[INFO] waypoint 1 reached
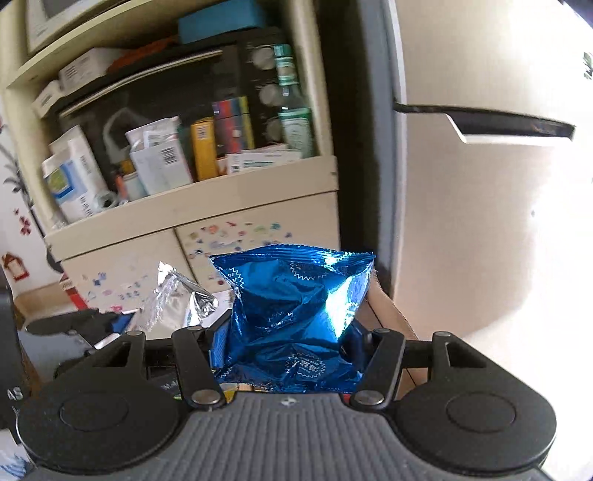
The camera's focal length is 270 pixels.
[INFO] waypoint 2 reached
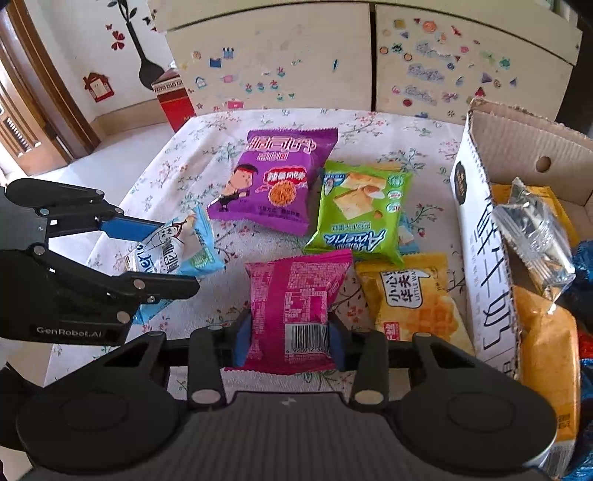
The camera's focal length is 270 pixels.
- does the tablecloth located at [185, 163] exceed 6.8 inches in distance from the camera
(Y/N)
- Y
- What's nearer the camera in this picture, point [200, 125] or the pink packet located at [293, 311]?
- It's the pink packet located at [293, 311].
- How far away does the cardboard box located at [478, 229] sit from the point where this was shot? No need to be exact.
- 6 inches.
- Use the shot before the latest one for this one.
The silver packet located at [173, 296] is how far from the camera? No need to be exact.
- It's 8 inches away.
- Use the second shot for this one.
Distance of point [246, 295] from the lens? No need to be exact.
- 8 inches or so.
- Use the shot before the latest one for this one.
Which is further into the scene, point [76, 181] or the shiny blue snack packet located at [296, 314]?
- Probably point [76, 181].
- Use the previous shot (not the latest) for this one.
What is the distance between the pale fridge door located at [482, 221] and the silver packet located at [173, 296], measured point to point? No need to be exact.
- About 18 inches apart.
